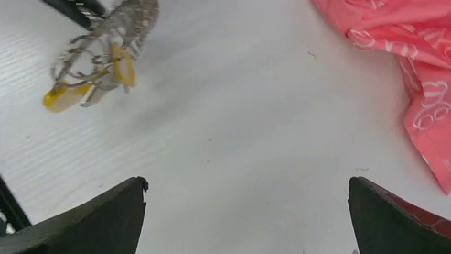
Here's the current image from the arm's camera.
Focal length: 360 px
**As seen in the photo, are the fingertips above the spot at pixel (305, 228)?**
Yes.

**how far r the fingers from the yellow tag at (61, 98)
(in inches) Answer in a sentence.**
Measured at the fingertips, my distance to the yellow tag at (61, 98) is 4.5 in.

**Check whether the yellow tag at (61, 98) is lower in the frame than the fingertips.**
No.

